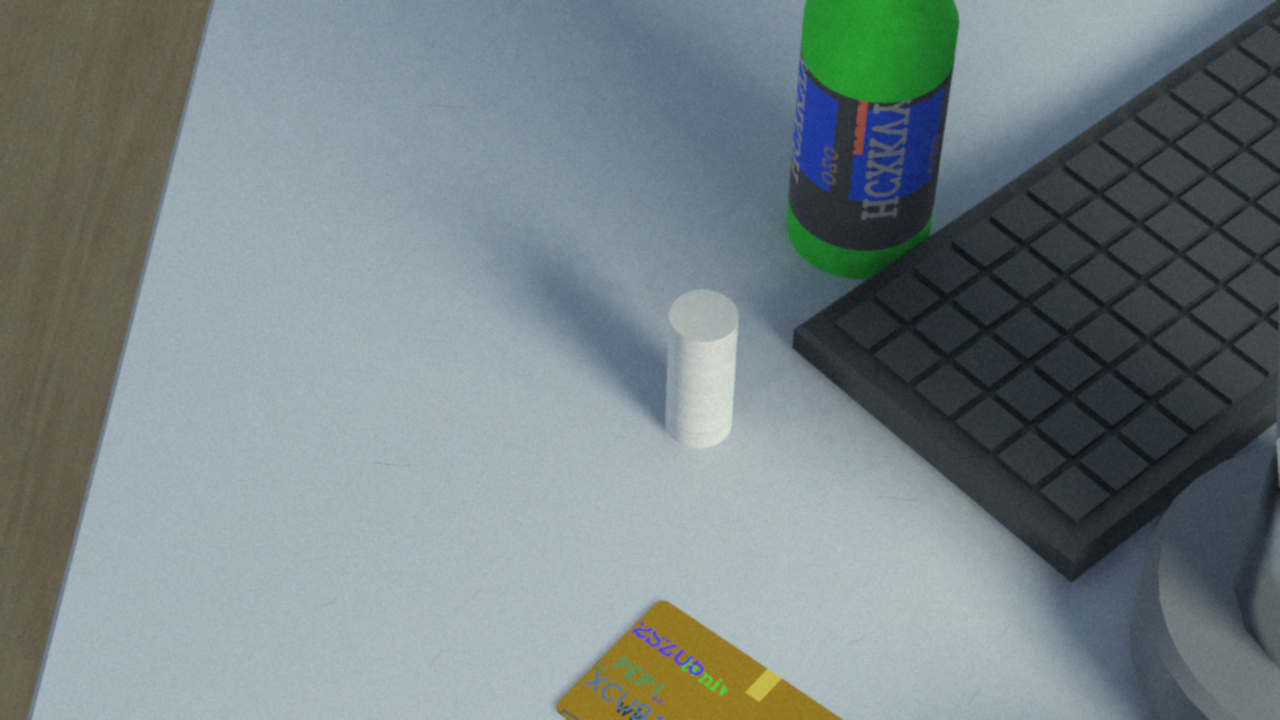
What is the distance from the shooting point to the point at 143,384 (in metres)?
0.926

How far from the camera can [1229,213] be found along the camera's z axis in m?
0.963

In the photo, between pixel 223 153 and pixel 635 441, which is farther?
pixel 223 153

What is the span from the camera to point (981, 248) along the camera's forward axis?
94.9 centimetres

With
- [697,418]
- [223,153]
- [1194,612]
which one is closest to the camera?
[1194,612]

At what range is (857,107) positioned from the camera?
898 millimetres

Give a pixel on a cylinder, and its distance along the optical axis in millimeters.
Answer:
[701,368], 880 millimeters

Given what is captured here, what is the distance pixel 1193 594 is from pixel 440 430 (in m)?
0.253

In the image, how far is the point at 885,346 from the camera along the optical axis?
0.920m

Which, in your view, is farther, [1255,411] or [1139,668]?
[1255,411]

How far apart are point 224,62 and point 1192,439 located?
0.386 metres

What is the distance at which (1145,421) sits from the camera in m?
0.900

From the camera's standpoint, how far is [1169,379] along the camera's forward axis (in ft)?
2.993

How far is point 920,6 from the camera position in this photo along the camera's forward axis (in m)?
0.878

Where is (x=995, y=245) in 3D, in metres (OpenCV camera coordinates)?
(0.123, -0.040, 0.950)

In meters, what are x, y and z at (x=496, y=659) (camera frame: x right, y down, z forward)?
(-0.045, 0.094, 0.857)

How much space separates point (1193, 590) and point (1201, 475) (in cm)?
4.8

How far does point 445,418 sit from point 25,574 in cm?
94.6
